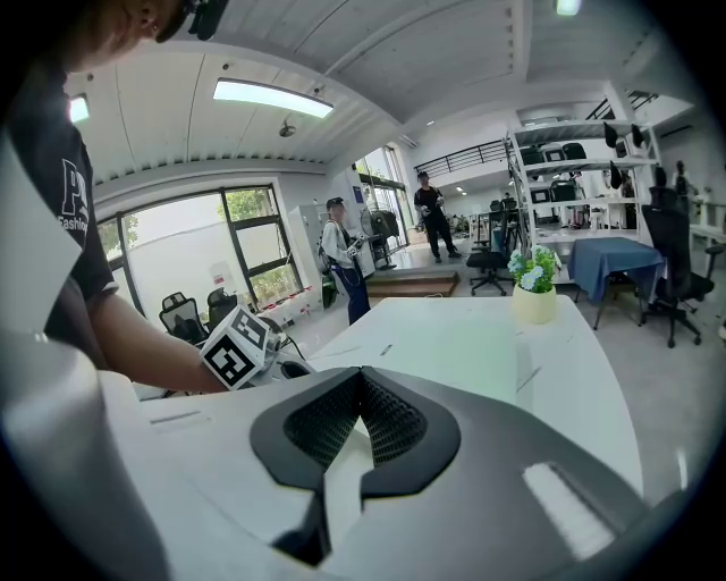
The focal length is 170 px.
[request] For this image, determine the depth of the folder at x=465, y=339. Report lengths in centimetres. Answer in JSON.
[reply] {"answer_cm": 37.7}
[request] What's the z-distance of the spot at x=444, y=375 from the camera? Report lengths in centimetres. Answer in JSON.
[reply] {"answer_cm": 30.3}
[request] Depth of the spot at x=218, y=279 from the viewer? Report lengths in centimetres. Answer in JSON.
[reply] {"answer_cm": 186.5}
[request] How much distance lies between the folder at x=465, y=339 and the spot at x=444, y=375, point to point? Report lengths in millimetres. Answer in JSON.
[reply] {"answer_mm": 125}
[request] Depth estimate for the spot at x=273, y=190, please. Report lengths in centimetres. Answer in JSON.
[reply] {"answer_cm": 284.9}
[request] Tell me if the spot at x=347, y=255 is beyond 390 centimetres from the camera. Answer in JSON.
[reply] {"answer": false}
